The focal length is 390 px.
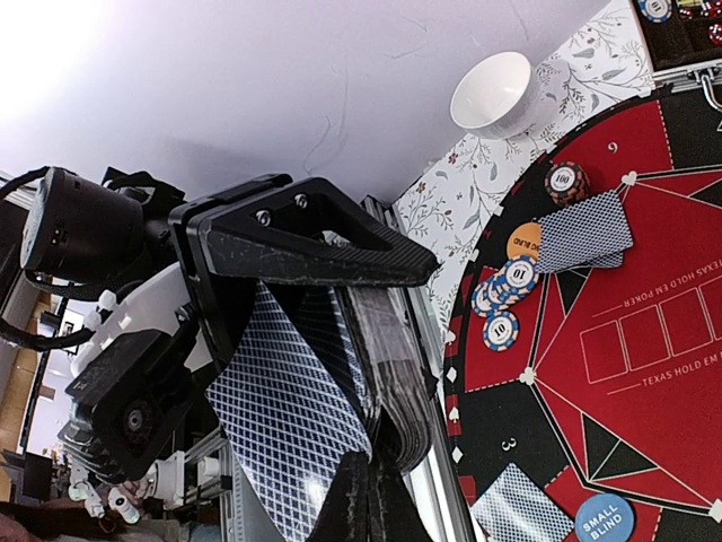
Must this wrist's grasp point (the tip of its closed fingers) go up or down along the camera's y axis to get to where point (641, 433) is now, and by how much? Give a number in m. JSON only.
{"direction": "down", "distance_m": 0.071}

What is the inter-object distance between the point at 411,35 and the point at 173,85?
33.1 centimetres

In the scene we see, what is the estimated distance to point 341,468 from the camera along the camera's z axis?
81 mm

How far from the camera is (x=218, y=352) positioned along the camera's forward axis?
163 mm

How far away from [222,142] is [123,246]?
15.73 inches

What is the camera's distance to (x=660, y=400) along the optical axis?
0.215 meters

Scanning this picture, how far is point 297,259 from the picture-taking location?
0.122 m

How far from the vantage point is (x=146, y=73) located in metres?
0.421

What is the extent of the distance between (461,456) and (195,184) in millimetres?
537

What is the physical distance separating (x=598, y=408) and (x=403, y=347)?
0.255m

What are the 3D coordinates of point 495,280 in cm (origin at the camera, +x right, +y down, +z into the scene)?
(13.2, 1.2, 36.8)

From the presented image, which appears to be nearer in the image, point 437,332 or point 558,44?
point 437,332

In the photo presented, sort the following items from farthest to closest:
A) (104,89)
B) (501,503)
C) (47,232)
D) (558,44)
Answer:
(558,44), (104,89), (501,503), (47,232)

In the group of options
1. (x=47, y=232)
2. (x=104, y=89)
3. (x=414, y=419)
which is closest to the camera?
(x=414, y=419)

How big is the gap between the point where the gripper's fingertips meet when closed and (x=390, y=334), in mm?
36

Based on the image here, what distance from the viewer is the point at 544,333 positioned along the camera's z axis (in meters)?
0.317

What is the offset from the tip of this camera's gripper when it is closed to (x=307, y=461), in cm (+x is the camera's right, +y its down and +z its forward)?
(-1.7, 0.2, 0.6)

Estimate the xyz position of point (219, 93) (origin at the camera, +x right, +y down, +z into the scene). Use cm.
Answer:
(-19.8, -24.2, 46.8)

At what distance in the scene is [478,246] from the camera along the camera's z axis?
41.5cm

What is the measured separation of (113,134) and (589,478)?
70.4cm

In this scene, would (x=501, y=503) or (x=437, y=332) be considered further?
(x=437, y=332)

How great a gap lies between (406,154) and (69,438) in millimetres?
577

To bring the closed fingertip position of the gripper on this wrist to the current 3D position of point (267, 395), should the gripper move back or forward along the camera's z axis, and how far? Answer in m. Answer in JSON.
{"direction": "forward", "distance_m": 0.026}

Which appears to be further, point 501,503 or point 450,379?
point 450,379

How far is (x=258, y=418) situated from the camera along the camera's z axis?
0.117 meters

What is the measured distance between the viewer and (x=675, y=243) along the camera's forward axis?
243mm

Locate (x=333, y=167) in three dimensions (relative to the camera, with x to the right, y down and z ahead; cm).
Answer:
(-4.6, -15.9, 59.1)
